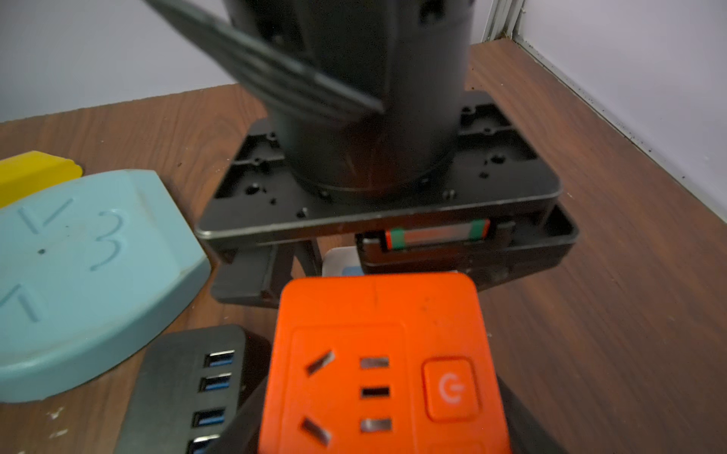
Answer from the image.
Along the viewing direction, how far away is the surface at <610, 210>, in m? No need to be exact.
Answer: 0.22 metres
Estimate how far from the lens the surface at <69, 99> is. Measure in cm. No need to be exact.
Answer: 32 centimetres
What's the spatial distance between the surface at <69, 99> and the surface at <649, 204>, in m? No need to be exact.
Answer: 0.65 metres
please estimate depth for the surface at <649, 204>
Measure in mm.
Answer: 222 millimetres
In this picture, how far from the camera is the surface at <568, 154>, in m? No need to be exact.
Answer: 0.26 metres
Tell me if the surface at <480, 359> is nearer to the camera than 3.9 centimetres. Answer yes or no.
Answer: no
